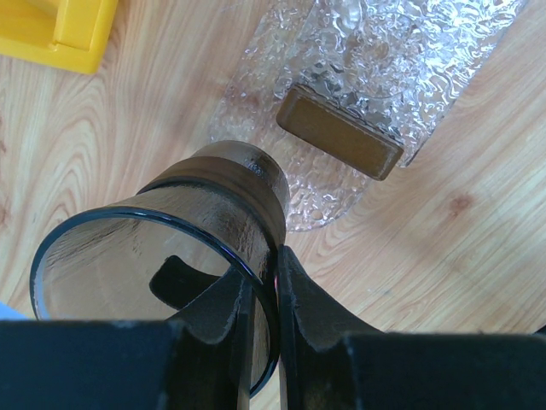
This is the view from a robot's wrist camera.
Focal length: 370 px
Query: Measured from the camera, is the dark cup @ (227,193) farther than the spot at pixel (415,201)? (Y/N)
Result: N
